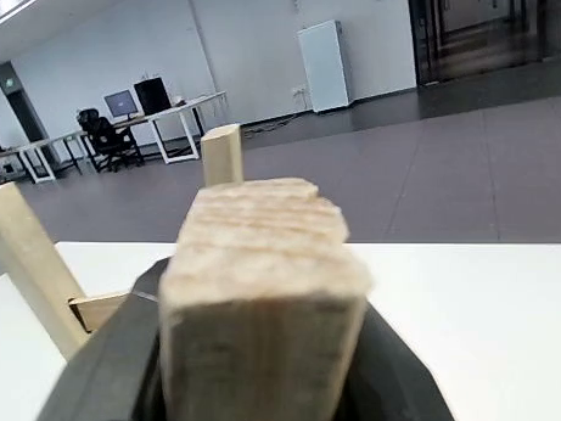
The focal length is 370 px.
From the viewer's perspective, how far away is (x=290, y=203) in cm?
7.7

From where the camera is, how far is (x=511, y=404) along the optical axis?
24.3cm

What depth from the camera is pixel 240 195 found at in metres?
0.080

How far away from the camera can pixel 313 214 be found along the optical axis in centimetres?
7.3

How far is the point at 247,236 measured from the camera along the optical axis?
0.065 m

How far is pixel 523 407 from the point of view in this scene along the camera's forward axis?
239 mm

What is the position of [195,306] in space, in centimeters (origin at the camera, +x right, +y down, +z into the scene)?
(-1.2, 1.3, 5.0)

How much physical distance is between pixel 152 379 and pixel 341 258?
36 mm

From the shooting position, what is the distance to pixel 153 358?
2.27 inches

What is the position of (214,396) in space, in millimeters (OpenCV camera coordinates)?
(-10, 29, 55)

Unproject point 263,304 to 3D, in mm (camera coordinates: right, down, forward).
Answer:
(-2, 13, 51)

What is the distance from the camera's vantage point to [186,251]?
0.060 meters

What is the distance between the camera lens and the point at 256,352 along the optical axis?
53 millimetres
